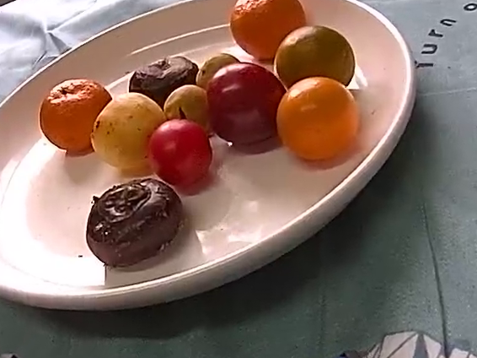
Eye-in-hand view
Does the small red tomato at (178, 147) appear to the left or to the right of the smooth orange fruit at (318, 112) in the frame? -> left
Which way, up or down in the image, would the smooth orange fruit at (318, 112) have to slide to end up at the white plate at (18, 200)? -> down
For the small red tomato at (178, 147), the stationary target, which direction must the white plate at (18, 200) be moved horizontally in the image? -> right
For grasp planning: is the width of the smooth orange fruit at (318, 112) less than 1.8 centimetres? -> no
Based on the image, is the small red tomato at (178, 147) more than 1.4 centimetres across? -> yes
